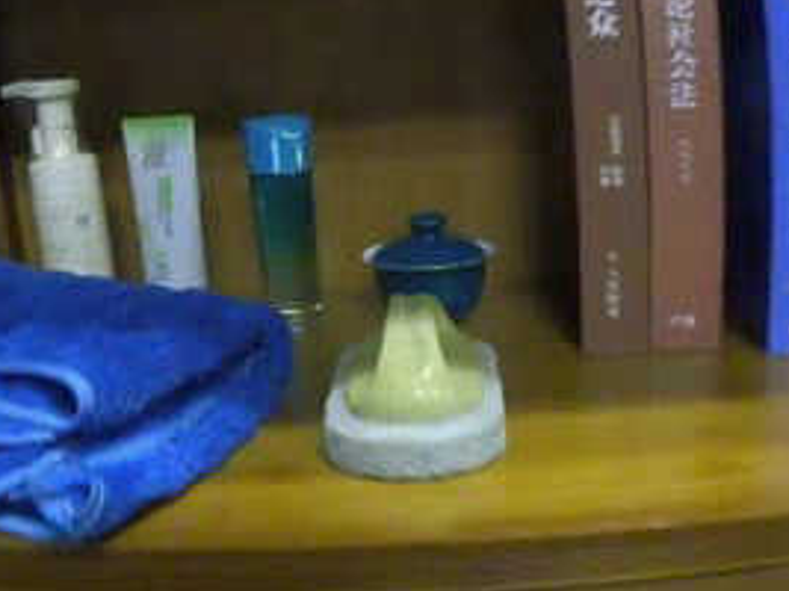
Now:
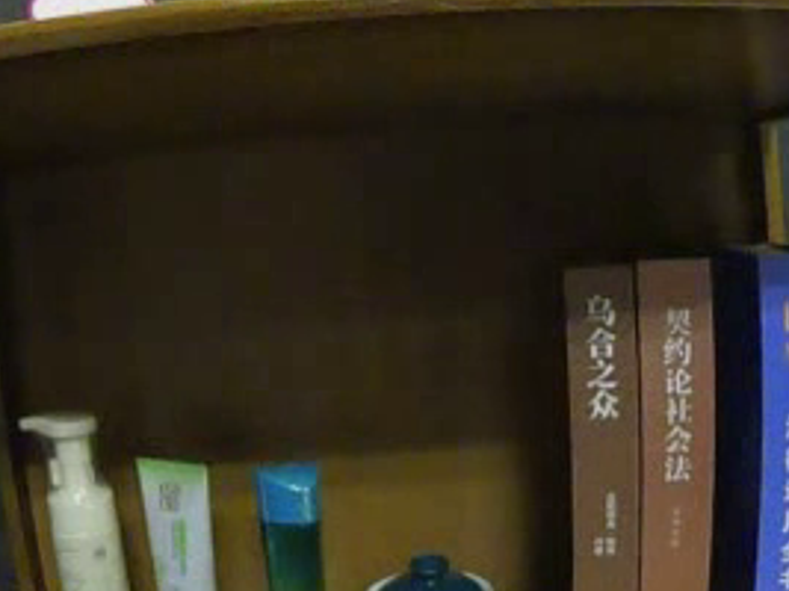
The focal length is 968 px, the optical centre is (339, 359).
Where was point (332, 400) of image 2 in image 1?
[325, 80]
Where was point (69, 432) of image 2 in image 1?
[50, 93]
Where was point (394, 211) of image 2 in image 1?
out of view
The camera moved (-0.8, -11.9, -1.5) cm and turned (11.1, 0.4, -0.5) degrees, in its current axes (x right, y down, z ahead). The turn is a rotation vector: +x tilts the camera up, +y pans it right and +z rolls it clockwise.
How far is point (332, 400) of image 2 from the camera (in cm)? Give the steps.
Match in image 1: (325, 80)
Lens distortion: too large to triangulate
Depth by eye ≈ 64.9 cm
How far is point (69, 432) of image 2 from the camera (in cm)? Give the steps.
Match in image 1: (50, 93)
Lens distortion: too large to triangulate
Depth by eye ≈ 56.4 cm
